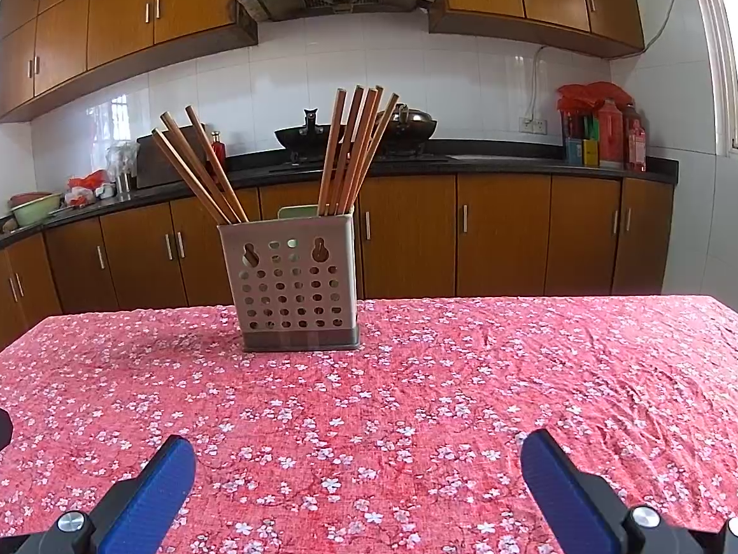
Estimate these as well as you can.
Which is more close to camera, the wooden chopstick seen at (336,129) or the perforated holder seen at (290,266)?
Answer: The wooden chopstick
Would you mind estimating how wide the perforated holder seen at (290,266) is? Give it in centimetres.
Answer: 12.8 centimetres
